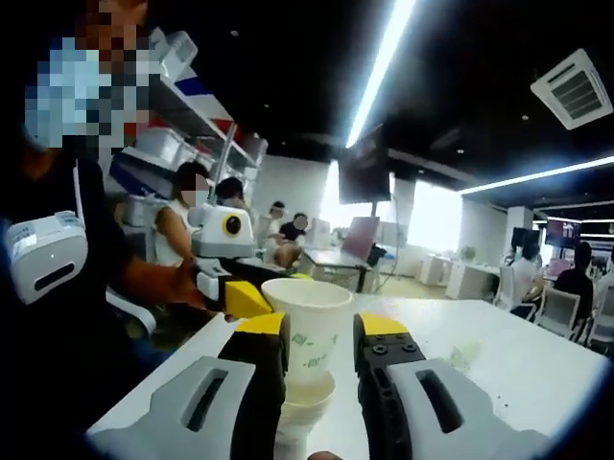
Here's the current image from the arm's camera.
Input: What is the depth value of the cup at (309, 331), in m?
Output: 0.130
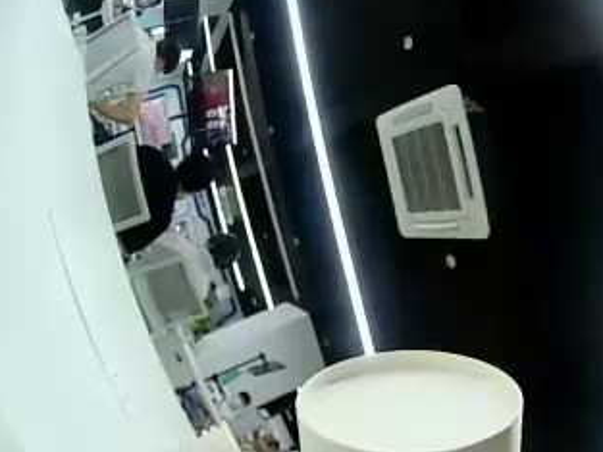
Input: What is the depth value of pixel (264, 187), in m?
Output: 6.258
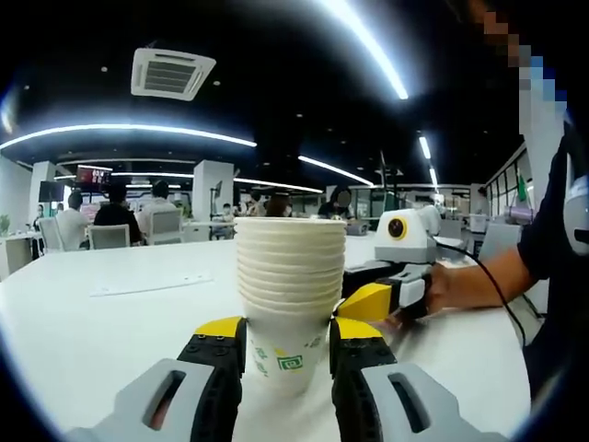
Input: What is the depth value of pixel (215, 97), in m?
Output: 2.239
